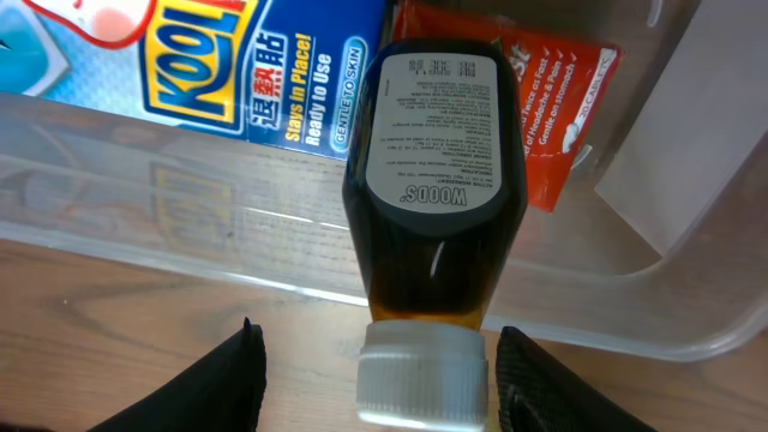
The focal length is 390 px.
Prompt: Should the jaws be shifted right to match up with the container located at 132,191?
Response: no

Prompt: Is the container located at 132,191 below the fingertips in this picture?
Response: no

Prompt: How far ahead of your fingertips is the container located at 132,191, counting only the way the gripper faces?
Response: about 10.8 cm

